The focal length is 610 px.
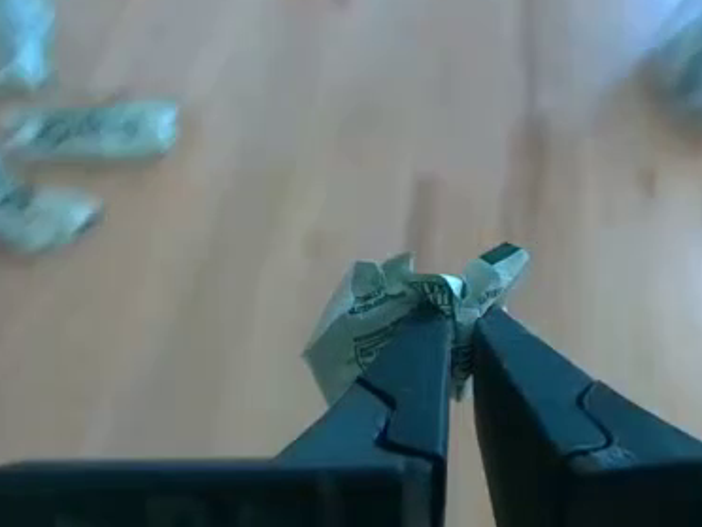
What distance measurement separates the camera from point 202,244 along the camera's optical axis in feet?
0.720

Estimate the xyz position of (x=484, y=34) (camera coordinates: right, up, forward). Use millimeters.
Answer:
(71, 121, 316)

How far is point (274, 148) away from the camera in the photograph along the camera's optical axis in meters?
0.245

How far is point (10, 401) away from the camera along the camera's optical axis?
0.600 ft

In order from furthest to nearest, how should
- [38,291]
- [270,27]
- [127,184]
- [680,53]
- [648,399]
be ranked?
[680,53] → [270,27] → [648,399] → [127,184] → [38,291]

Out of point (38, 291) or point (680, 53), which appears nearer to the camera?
point (38, 291)

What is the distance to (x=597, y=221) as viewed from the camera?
11.16 inches

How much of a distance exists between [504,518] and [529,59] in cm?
28.6

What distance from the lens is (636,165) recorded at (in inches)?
12.21

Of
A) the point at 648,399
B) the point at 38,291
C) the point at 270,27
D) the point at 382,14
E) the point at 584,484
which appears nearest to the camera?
the point at 584,484

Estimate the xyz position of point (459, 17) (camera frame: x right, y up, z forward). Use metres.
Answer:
(0.057, 0.130, 0.315)

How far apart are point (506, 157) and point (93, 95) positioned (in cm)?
17.5

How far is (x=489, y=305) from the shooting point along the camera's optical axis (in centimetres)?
11.1

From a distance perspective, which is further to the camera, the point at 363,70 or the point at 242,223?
the point at 363,70

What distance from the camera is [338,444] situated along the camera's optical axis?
2.46 inches

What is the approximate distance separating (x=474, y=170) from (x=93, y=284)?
0.161 meters

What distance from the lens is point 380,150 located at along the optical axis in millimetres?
261

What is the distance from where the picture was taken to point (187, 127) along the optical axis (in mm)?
237

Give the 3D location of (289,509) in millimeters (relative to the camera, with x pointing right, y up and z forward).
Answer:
(-3, -14, 35)

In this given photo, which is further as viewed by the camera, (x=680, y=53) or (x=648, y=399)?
(x=680, y=53)

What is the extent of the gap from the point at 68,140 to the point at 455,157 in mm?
153
